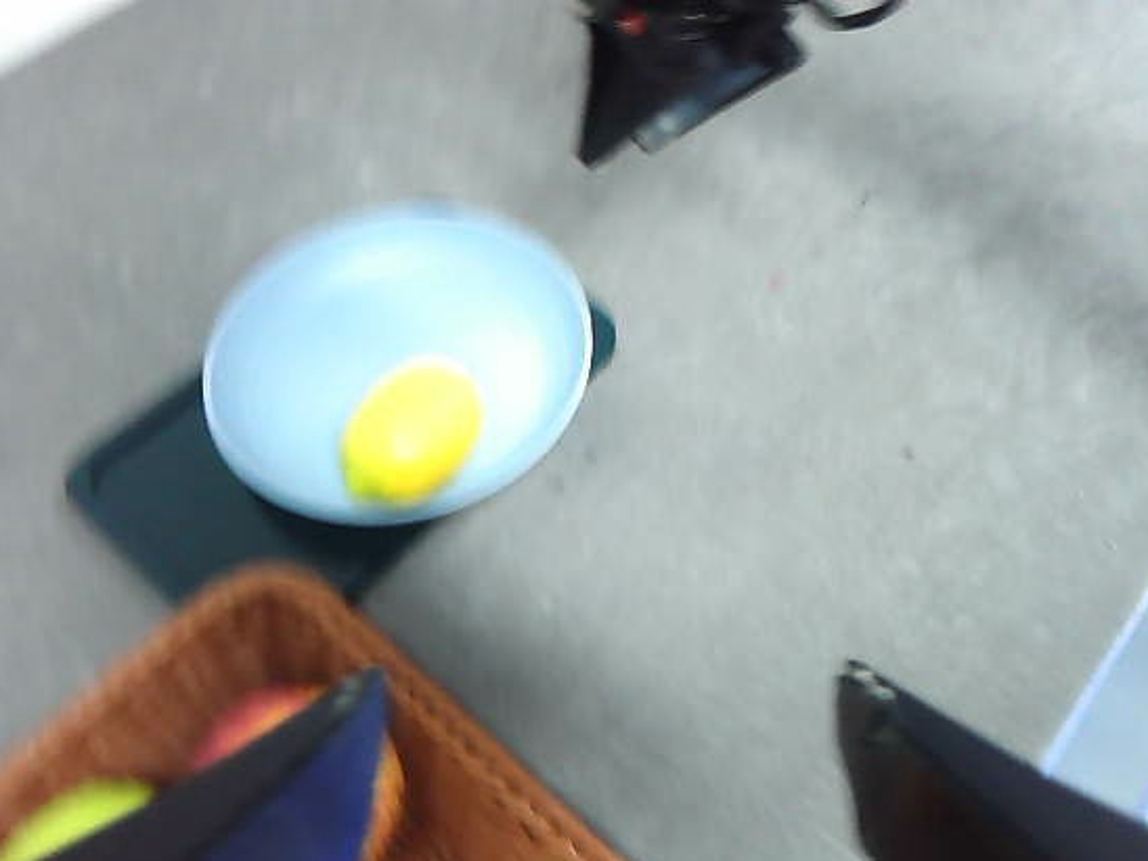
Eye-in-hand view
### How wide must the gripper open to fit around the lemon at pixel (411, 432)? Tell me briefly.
The lemon at pixel (411, 432): about 0.058 meters.

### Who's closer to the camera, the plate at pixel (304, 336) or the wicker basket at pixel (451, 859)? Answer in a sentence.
That's the wicker basket.

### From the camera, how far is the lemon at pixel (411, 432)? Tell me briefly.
Around 0.456 meters.

